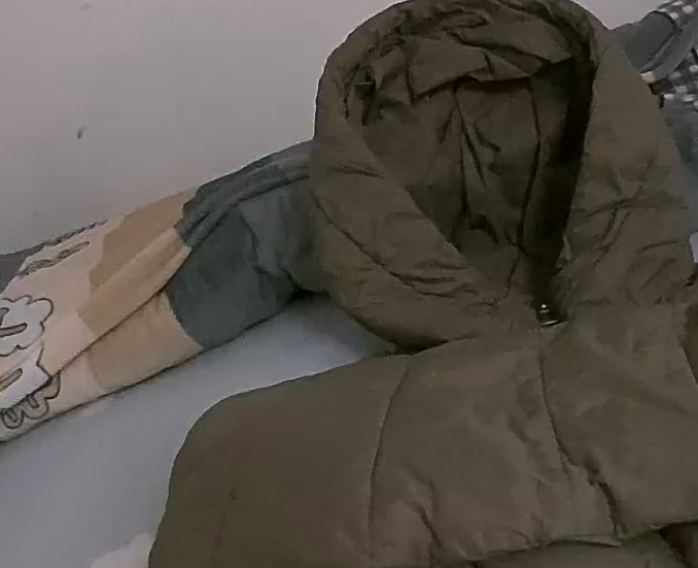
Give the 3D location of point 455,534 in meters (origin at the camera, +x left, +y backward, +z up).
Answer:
(-0.037, -0.206, -0.087)

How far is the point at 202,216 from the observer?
2.009 feet

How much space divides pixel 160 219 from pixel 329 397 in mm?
515

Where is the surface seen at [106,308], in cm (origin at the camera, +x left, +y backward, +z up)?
(24.4, -60.8, -1.6)

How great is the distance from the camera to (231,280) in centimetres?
61.1

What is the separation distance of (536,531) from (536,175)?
1.119 ft

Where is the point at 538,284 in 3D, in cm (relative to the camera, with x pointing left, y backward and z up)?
(-14.7, -47.9, 0.3)

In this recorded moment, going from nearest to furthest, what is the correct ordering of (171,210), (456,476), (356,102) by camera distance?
(456,476)
(356,102)
(171,210)

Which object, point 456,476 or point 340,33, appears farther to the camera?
point 340,33

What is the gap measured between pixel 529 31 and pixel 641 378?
0.996ft

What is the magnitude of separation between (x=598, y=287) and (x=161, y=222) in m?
0.52

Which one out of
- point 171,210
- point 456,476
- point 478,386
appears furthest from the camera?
point 171,210

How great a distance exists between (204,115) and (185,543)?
2.858ft

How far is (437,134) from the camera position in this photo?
492 mm

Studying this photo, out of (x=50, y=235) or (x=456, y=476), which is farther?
(x=50, y=235)

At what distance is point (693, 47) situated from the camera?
61.5 cm

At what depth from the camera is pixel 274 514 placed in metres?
0.25

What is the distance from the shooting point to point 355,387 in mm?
323

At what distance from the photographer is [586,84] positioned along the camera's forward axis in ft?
1.44

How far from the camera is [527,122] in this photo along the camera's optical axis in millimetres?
482

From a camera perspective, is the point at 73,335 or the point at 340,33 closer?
the point at 73,335

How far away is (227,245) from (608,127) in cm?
36.2

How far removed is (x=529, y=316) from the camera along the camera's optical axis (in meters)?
0.44
